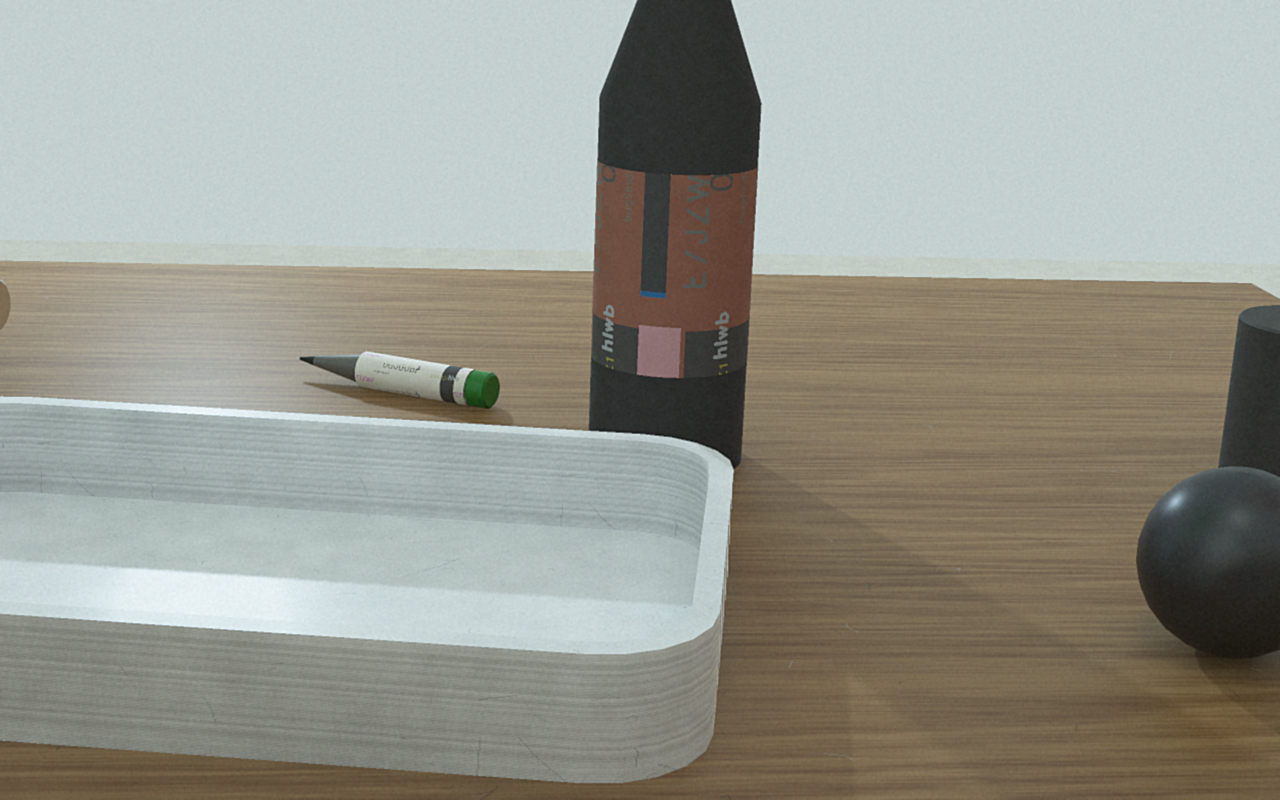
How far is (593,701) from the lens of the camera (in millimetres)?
450

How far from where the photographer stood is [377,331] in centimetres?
87.4

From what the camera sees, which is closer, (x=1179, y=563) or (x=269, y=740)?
(x=269, y=740)

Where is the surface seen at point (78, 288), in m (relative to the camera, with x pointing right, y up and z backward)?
(-0.288, 0.057, -0.934)

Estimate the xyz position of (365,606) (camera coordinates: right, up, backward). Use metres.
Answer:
(-0.083, -0.062, -0.549)

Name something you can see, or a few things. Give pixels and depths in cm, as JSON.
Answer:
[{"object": "ball", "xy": [1216, 561], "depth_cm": 51.8}]

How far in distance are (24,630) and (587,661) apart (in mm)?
142

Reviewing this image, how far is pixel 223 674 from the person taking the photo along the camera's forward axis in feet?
1.49

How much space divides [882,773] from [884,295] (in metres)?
0.55

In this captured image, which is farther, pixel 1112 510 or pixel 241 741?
pixel 1112 510

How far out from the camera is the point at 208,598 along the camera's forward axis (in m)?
0.55

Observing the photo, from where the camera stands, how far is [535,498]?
61.9 centimetres

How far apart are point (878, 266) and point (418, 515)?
474.5 centimetres

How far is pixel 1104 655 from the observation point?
0.54 m

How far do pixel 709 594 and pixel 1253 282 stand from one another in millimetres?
5119

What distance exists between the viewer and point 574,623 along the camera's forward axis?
543 mm

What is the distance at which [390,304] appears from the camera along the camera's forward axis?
927 mm

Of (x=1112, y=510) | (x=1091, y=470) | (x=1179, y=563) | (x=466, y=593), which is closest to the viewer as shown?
(x=1179, y=563)
